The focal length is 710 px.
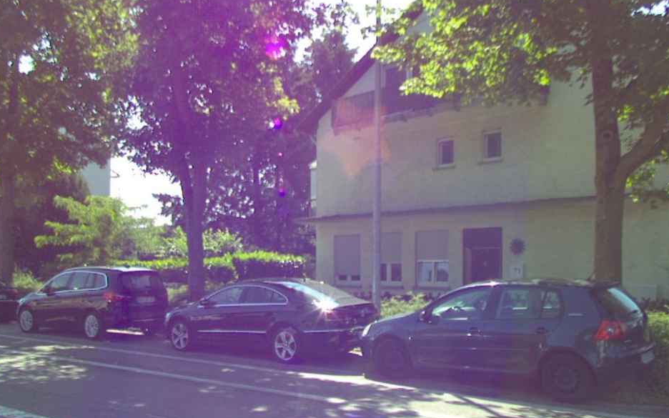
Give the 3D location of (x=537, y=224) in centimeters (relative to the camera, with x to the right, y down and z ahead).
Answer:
(544, 44, 1973)

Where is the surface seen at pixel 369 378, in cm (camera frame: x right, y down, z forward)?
(53, 252, 1086)

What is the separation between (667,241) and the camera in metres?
17.4

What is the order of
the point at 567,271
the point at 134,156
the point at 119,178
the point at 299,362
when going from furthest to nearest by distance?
the point at 119,178
the point at 567,271
the point at 134,156
the point at 299,362

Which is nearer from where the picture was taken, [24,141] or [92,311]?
[92,311]

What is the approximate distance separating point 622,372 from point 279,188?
37441 millimetres

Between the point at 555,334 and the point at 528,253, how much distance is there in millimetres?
11066

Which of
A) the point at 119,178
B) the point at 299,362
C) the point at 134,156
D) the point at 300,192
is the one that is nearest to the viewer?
the point at 299,362

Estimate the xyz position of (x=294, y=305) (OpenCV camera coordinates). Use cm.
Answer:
(-70, 158, 1194)

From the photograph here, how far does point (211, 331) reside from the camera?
1303cm

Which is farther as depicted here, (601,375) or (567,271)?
(567,271)

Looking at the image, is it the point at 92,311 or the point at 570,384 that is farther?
the point at 92,311

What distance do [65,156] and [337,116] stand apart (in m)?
9.30

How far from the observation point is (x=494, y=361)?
31.1ft

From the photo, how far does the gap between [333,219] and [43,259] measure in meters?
13.8

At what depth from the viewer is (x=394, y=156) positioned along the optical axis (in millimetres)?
23427

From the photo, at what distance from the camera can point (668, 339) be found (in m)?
10.8

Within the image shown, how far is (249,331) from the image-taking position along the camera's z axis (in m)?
12.3

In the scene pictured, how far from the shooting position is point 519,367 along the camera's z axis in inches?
367

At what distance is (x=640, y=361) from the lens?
28.6 feet

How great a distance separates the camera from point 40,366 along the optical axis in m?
10.8

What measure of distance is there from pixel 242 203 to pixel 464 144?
1987cm

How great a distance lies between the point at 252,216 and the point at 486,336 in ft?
102
